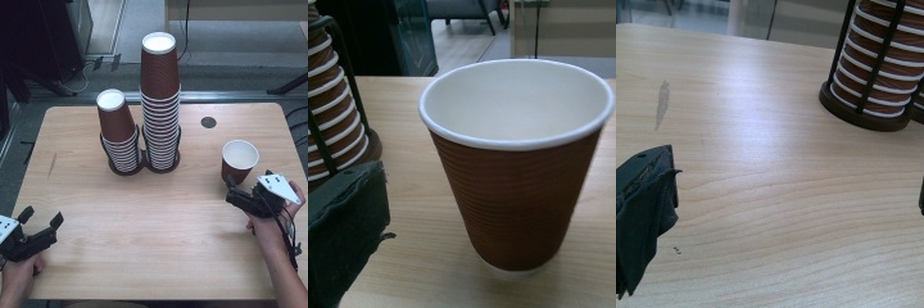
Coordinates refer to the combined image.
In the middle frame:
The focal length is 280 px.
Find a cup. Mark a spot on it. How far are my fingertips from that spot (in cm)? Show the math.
Where the fingertips would meet: at (523, 169), depth ≈ 11.2 cm
Cup: at (516, 160), depth ≈ 10.1 cm
Ahead = object depth − fingertip depth = 10.1 − 11.2 = -1.1 cm
Right of the fingertips ≈ -0.3 cm
Down from the fingertips ≈ -0.4 cm
Straight-line distance = √(ahead² + right² + down²) = √((-1.1)² + (-0.3)² + (-0.4)²) = 1.2 cm
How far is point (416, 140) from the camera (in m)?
0.299
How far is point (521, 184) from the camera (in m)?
0.111
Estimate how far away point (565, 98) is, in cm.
15.5
